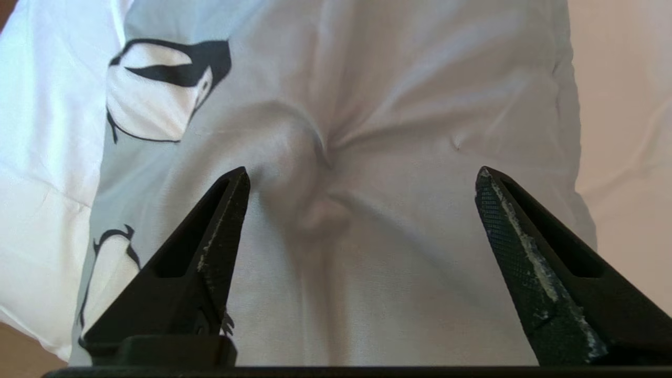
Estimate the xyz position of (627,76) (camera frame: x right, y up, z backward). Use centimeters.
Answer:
(25.5, 9.9, -29.2)

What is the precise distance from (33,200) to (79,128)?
0.262 ft

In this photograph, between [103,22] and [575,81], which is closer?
[575,81]

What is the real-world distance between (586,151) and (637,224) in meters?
0.068

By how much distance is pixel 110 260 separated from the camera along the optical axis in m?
0.164

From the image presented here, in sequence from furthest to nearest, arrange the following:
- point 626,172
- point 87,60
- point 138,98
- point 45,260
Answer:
point 87,60 > point 45,260 > point 626,172 > point 138,98

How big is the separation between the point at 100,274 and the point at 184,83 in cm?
10.5

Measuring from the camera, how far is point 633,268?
25.6 cm

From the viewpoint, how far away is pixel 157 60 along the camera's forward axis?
0.580 feet

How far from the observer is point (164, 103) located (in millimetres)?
171

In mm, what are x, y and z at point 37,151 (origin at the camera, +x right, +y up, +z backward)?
(-292, 37, -327)

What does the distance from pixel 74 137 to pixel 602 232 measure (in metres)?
0.478

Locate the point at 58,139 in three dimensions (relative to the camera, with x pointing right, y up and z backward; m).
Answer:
(-0.272, 0.049, -0.327)

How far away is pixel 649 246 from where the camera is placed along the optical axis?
0.850ft

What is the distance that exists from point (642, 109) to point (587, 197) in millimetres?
94

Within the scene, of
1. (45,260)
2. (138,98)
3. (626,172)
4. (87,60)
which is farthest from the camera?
(87,60)

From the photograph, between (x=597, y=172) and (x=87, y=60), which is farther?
(x=87, y=60)

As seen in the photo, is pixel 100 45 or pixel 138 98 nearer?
pixel 138 98

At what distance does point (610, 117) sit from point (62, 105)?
513 mm

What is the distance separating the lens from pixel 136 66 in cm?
18.1

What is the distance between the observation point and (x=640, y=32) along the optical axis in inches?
11.79

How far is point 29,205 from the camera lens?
31.7cm

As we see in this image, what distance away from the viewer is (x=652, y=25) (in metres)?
0.300
